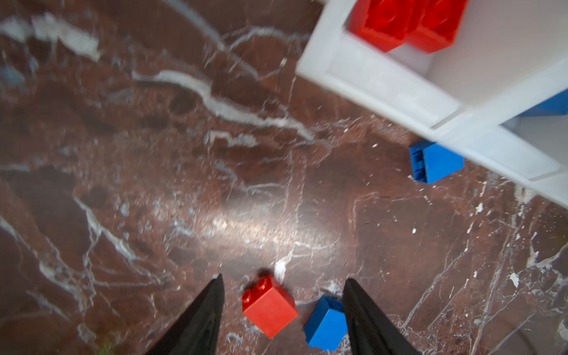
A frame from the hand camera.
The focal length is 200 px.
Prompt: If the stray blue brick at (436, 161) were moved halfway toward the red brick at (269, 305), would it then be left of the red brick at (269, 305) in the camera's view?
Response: no

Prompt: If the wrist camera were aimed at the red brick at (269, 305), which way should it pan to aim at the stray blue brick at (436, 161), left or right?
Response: right

